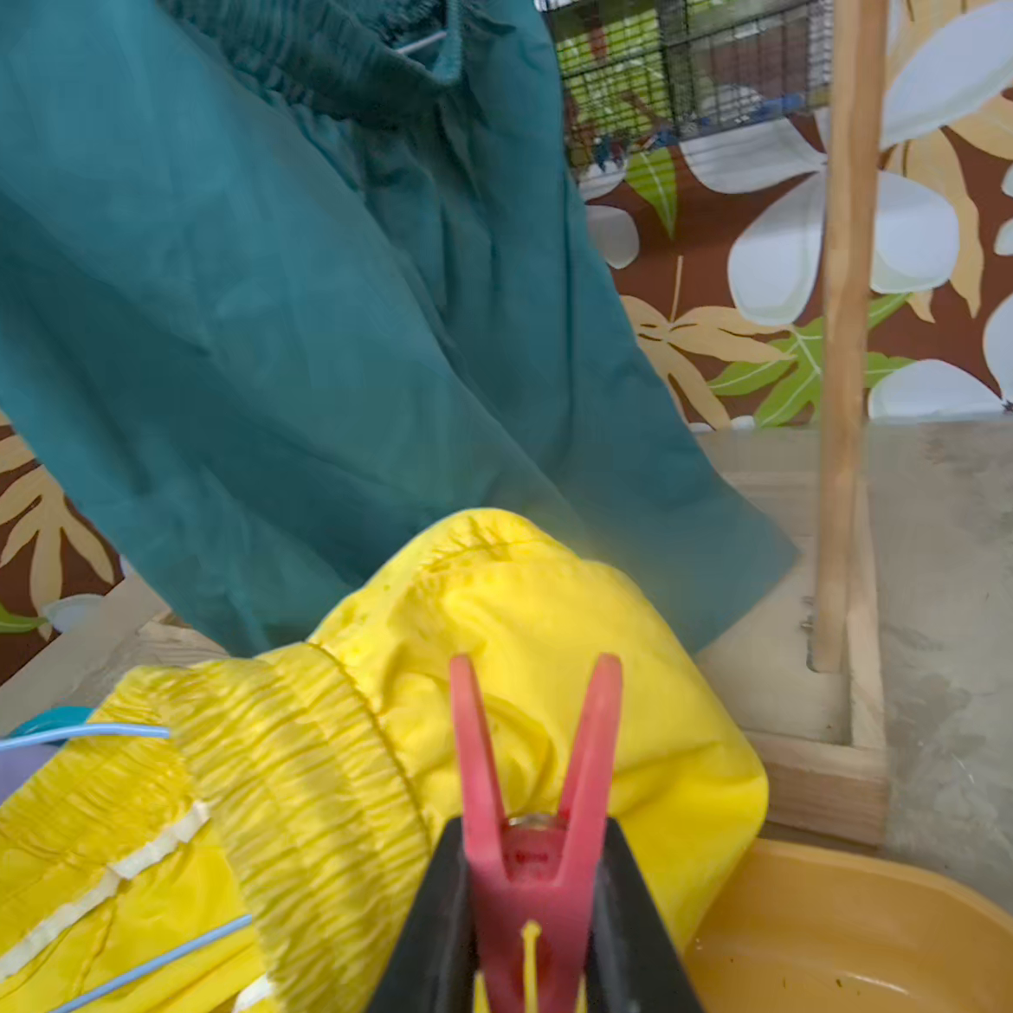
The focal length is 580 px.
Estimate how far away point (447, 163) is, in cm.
34.0
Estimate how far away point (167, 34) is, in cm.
14.9
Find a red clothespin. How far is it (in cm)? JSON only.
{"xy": [532, 860], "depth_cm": 8.1}
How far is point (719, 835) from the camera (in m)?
0.21
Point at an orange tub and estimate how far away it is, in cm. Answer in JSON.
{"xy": [837, 943], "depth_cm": 24.8}
